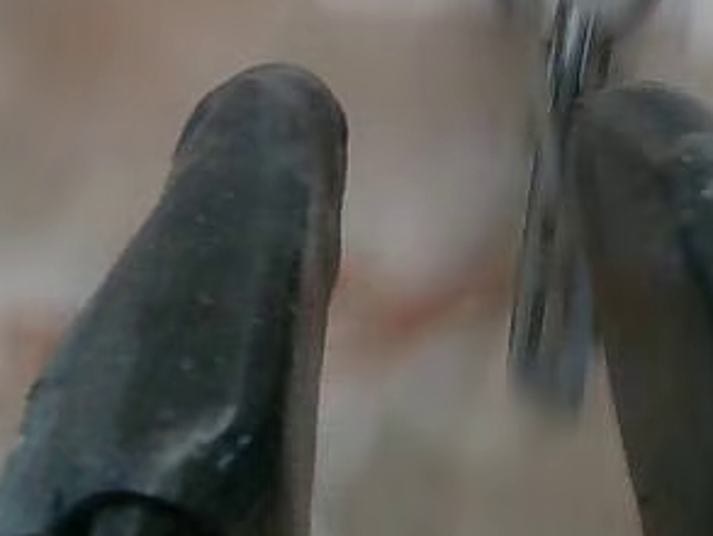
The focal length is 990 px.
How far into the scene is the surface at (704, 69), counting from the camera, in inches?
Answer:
6.2 in
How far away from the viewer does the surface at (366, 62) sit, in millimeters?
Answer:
164 mm
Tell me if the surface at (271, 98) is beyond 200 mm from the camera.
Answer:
No
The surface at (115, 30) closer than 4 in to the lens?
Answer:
No
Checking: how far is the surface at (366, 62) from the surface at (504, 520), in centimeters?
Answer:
11.0 cm
